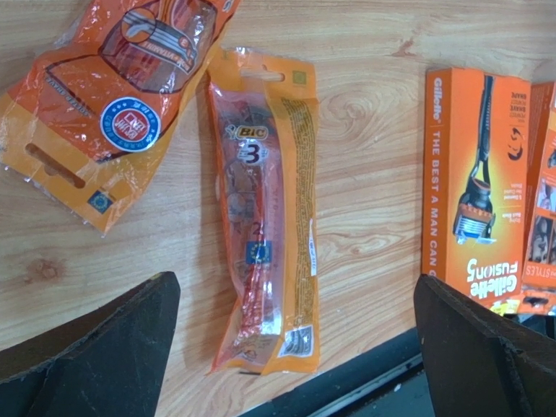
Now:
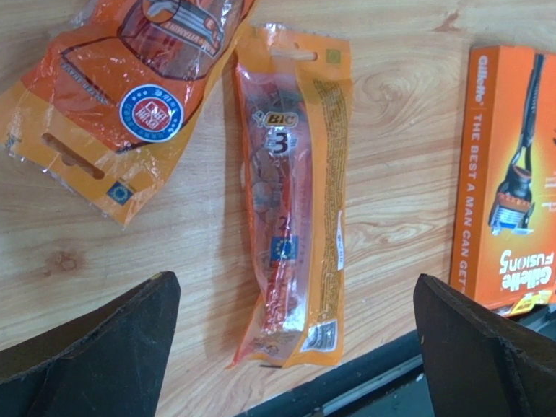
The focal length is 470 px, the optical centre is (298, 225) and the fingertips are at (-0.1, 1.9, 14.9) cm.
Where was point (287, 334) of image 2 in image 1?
[264, 337]
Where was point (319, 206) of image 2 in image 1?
[291, 213]
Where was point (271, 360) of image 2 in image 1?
[250, 366]
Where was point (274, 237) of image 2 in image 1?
[248, 243]
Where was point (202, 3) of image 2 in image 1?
[177, 25]
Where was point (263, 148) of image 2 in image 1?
[236, 160]
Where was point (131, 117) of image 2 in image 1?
[111, 128]
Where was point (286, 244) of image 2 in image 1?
[260, 248]
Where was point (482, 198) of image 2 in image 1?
[446, 208]
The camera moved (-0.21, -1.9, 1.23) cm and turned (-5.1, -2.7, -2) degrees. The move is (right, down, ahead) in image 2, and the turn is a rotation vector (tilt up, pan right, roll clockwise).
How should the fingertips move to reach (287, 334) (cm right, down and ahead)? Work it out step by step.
Match in image 1: (264, 337)
Lens distortion: small
Without the rotation = (264, 337) rotated by (5.1, 2.7, 2) degrees = (284, 293)
Disparity in y = 293 - 334 = -41 px
Pixels from centre = 293 - 225 = 68 px
Depth = (focal length * move down - pixels from centre * move ahead) / disparity = (470 * (-1.9) - 68 * 1.23) / (-41) = (-893 - 83.64) / (-41) = -976.64 / (-41) = 23.8 cm
Right of the camera = (x - centre x) * depth / focal length = (287 - 298) * 23.8 / 470 = -0.6 cm
Down from the camera = (y - centre y) * depth / focal length = (334 - 225) * 23.8 / 470 = 5.5 cm
Offset = (right, down, depth) - fingertips = (-0.6, 5.5, 23.8) - (-0.1, 1.9, 14.9) = (-0.5, 3.6, 8.9) cm
Would closing now pinch that exact spot? no
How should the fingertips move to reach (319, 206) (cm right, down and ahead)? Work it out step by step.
Match in image 1: (291, 213)
Lens distortion: small
Without the rotation = (291, 213) rotated by (5.1, 2.7, 2) degrees = (314, 171)
Disparity in y = 171 - 206 = -35 px
Pixels from centre = 171 - 225 = -54 px
Depth = (focal length * move down - pixels from centre * move ahead) / disparity = (470 * (-1.9) - (-54) * 1.23) / (-35) = (-893 - (-66.42)) / (-35) = -826.58 / (-35) = 23.6 cm
Right of the camera = (x - centre x) * depth / focal length = (319 - 298) * 23.6 / 470 = 1.1 cm
Down from the camera = (y - centre y) * depth / focal length = (206 - 225) * 23.6 / 470 = -1.0 cm
Offset = (right, down, depth) - fingertips = (1.1, -1.0, 23.6) - (-0.1, 1.9, 14.9) = (1.2, -2.9, 8.7) cm
Would closing now pinch that exact spot? no
